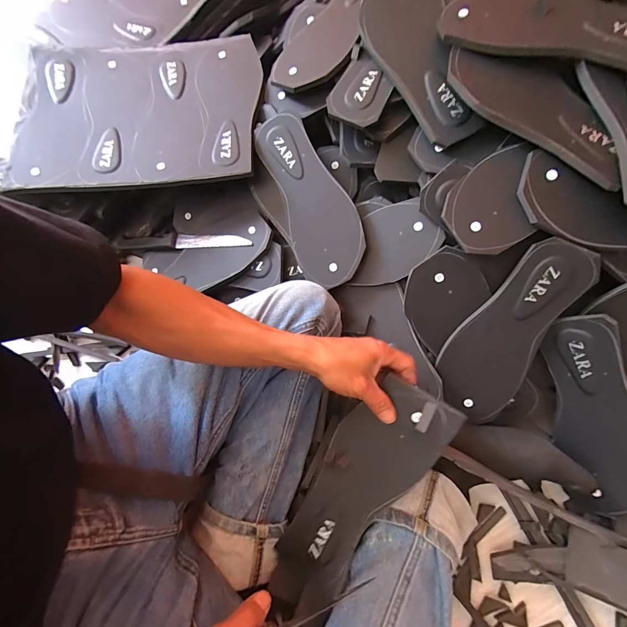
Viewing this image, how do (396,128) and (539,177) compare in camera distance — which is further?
(396,128)

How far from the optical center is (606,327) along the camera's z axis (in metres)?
0.375

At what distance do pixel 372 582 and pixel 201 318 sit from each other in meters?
0.335

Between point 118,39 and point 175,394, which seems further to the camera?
point 118,39

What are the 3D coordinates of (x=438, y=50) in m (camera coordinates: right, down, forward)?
(0.154, -0.323, 0.421)

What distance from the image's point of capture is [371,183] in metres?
0.522

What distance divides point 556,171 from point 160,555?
0.585 meters

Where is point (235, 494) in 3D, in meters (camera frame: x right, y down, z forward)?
(-0.096, 0.221, 0.419)

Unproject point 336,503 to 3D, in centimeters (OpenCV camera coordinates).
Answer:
(2.6, 21.5, 38.9)

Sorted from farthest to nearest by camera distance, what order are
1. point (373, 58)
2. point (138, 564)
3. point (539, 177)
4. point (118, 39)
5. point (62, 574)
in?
1. point (118, 39)
2. point (373, 58)
3. point (539, 177)
4. point (138, 564)
5. point (62, 574)

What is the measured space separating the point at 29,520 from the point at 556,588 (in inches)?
23.14

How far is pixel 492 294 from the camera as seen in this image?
0.421 m

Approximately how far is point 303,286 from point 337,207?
0.388ft

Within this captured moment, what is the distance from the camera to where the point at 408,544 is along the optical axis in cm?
38.1

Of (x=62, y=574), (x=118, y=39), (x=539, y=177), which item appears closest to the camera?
(x=62, y=574)

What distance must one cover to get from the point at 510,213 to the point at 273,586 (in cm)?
51.7

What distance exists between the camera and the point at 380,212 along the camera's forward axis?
0.472 meters

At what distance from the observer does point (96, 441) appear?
37.8 centimetres

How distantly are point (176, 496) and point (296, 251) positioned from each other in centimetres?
33.5

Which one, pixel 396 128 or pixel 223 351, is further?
pixel 396 128

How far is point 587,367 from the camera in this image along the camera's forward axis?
1.315 ft

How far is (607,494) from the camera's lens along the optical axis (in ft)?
1.372

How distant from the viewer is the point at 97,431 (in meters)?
0.383
